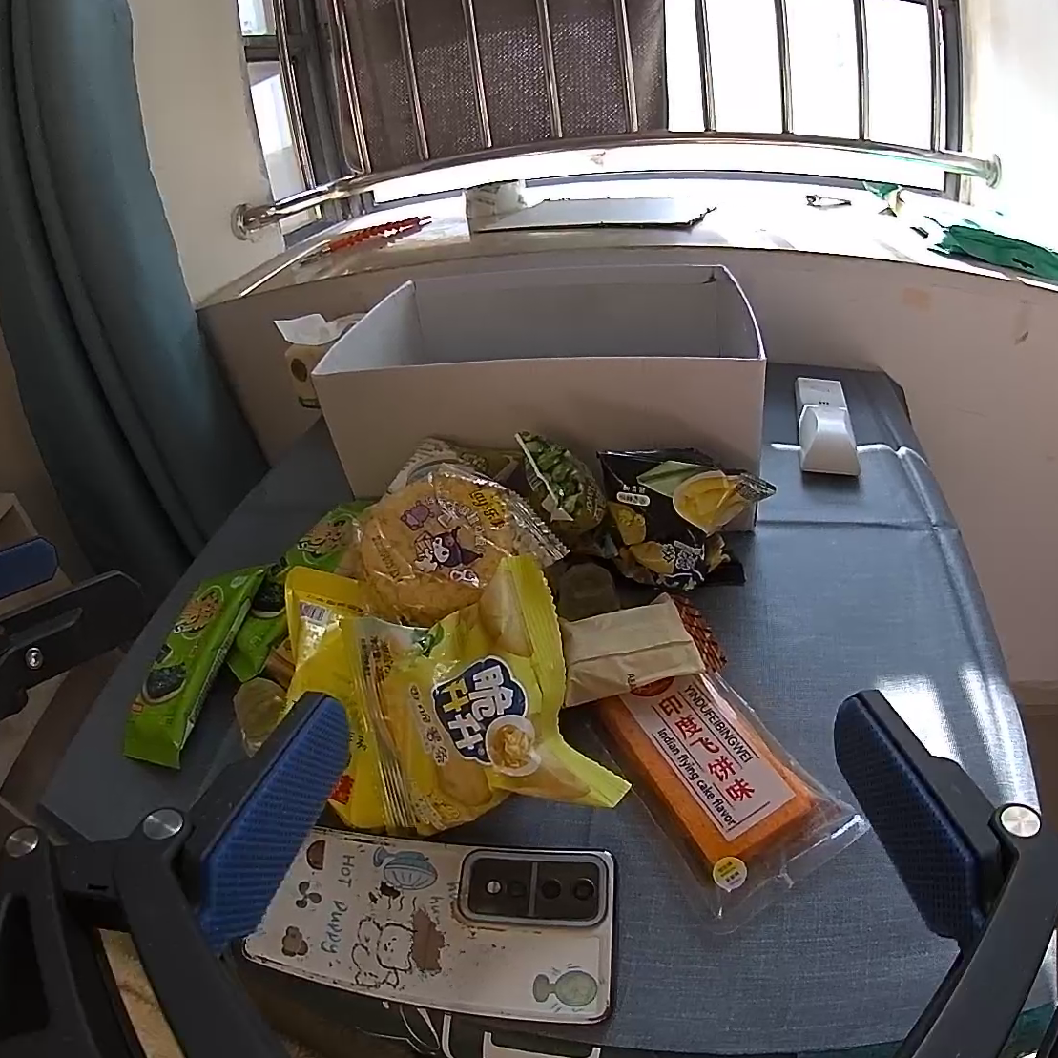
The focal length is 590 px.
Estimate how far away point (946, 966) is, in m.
0.156
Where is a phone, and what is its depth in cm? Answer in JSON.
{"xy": [436, 921], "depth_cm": 19.5}
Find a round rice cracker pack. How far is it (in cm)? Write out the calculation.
Position in the image: (436, 549)
Endpoints: (361, 580), (522, 500)
Apparent size = √((522 - 361)² + (580 - 500)²) = 180 px
Real size ≈ 9.1 cm
Distance = focal length × real size / apparent size = 590 × 9.1 / 180 = 29.8 cm
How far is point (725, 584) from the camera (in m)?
0.339
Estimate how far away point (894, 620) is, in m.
0.301
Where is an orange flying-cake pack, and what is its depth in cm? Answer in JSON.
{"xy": [722, 768], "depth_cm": 23.6}
